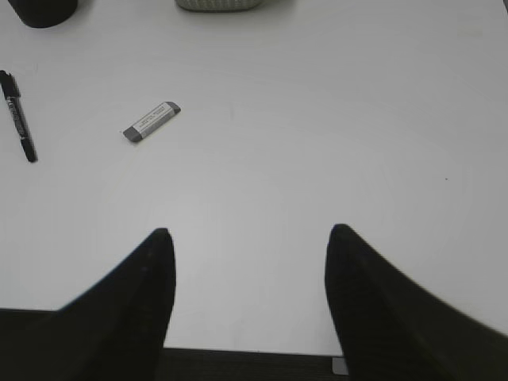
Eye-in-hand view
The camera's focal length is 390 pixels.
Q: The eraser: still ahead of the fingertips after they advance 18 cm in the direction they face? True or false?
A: True
